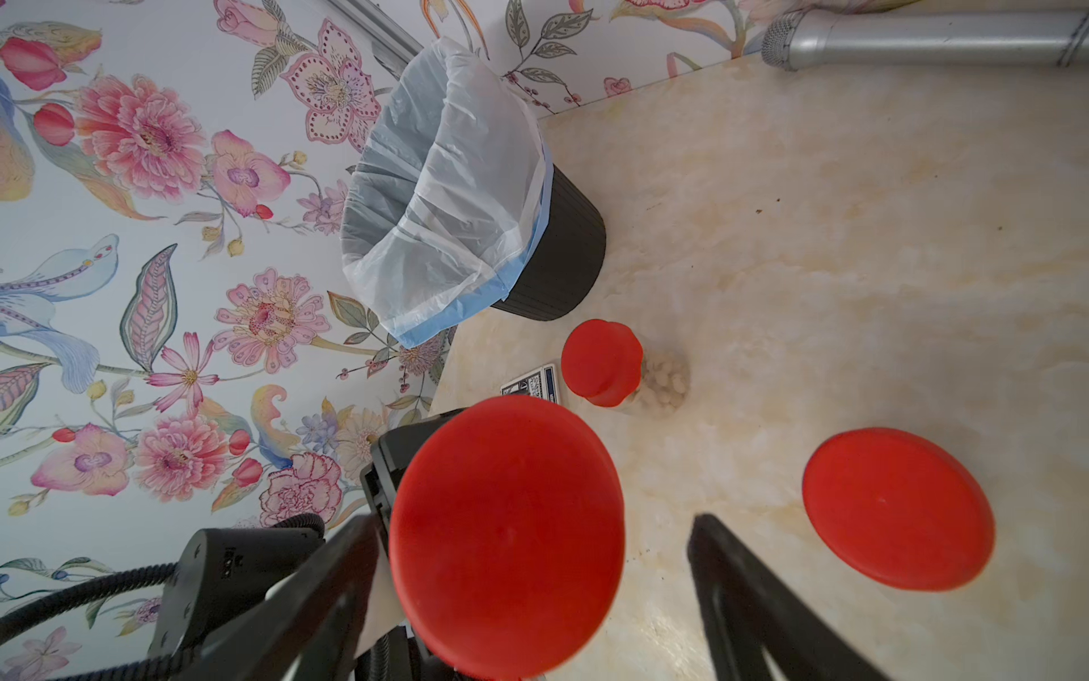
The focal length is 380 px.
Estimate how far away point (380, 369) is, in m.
0.734
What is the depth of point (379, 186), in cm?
49.8
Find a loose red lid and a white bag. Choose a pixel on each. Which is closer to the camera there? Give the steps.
Loose red lid: at (896, 507), depth ~ 17.7 cm
White bag: at (447, 189), depth ~ 32.2 cm
Depths: 17.7 < 32.2
Closer to the camera: loose red lid
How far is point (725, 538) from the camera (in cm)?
8.2
